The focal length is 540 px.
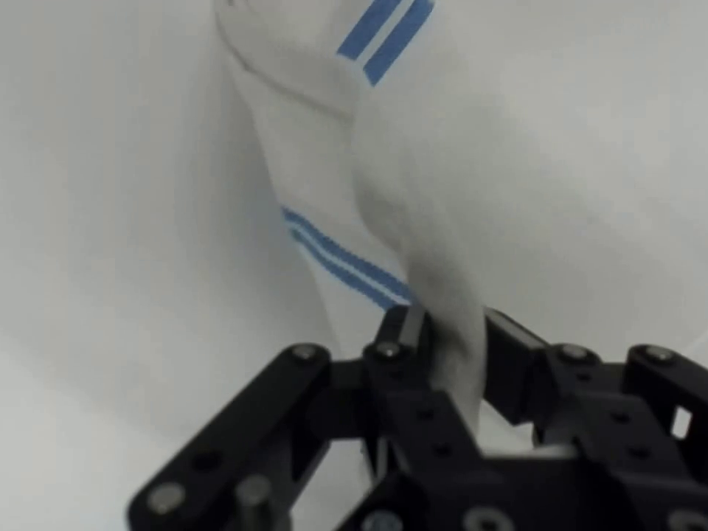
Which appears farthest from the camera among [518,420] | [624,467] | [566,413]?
[518,420]

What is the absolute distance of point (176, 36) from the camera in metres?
0.249

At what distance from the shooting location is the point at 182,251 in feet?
0.879

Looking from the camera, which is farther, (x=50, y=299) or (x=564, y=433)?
(x=50, y=299)

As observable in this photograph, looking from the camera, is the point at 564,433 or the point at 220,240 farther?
the point at 220,240

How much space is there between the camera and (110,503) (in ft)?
0.949

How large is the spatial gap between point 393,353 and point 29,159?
0.213 metres

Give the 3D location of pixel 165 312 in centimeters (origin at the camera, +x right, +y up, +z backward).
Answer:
(-9.6, -2.4, -27.3)

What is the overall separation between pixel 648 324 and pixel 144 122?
294 mm

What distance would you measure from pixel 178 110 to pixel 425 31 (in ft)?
0.410

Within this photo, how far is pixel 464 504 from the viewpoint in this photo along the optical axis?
75 millimetres

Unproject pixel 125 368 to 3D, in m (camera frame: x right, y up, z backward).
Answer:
(-0.117, -0.053, -0.275)

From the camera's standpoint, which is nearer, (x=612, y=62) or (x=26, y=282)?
(x=26, y=282)

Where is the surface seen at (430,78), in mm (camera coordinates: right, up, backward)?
(38, 93, -270)

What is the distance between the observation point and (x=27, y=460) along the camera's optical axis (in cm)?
27.8

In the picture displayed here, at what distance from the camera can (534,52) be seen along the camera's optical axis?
279 mm

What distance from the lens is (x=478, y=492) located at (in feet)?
0.253

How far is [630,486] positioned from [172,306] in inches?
9.23

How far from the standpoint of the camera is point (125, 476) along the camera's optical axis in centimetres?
28.7

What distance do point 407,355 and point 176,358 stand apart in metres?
0.185

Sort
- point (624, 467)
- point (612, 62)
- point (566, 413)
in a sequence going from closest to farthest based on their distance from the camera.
1. point (624, 467)
2. point (566, 413)
3. point (612, 62)

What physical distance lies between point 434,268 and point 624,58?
204 millimetres

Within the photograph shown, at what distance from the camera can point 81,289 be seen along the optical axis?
26.4cm
